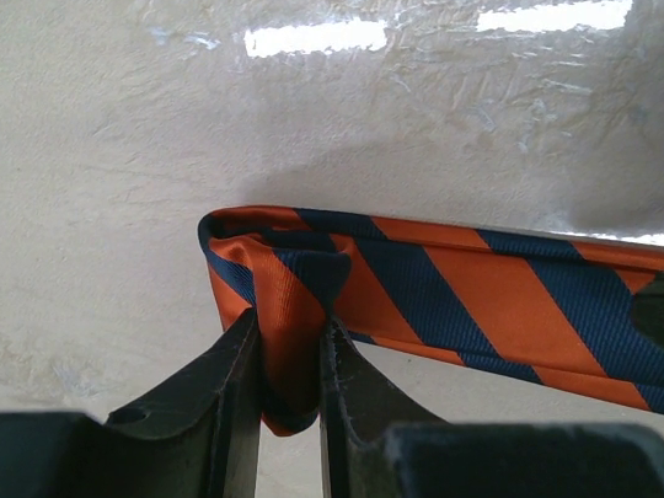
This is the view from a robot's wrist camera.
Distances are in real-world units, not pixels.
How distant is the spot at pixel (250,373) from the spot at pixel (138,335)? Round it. about 5 in
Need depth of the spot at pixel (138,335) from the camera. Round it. about 8 in
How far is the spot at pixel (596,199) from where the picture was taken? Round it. about 6 in
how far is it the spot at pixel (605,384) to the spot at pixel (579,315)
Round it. about 1 in
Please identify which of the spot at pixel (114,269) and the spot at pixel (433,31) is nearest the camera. the spot at pixel (433,31)
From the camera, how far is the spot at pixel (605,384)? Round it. about 6 in
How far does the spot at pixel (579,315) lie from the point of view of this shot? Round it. about 6 in
